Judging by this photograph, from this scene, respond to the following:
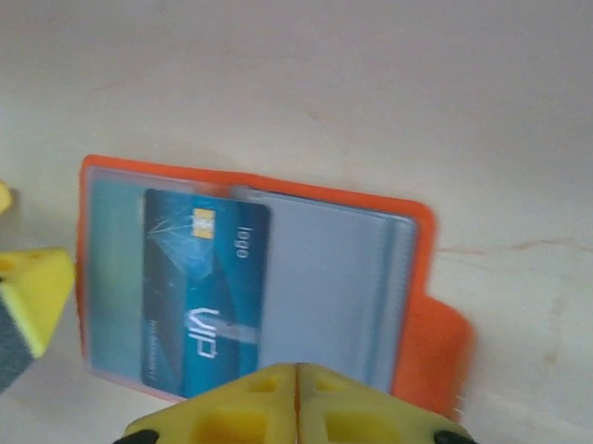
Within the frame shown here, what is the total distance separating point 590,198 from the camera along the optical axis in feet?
0.387

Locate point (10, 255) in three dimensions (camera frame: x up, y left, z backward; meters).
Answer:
(-0.012, 0.106, -0.157)

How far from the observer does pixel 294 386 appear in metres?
0.078

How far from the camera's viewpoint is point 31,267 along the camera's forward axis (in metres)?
0.153

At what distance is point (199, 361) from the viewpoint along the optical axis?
0.608ft

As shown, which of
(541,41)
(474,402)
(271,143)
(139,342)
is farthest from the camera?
(139,342)

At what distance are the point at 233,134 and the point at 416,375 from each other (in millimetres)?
110

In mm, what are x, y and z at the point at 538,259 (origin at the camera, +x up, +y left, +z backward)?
(-11, -70, -126)

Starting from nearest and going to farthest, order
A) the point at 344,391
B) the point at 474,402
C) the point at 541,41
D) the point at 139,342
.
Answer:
the point at 344,391 < the point at 541,41 < the point at 474,402 < the point at 139,342

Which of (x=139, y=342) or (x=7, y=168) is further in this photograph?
(x=7, y=168)

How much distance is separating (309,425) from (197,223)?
121 millimetres

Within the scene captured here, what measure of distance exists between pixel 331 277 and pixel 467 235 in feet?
0.157

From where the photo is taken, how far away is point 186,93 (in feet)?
0.575

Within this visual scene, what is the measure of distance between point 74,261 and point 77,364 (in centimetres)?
6.0

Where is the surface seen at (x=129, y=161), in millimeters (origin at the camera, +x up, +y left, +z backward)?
(28, 76, -194)

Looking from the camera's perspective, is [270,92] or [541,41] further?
[270,92]

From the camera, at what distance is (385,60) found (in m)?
0.138

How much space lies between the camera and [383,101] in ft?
0.460

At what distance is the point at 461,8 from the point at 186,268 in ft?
0.446

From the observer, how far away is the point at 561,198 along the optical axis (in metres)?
0.121

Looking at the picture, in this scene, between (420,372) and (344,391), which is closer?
(344,391)

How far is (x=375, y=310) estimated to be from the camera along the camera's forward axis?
0.488 feet
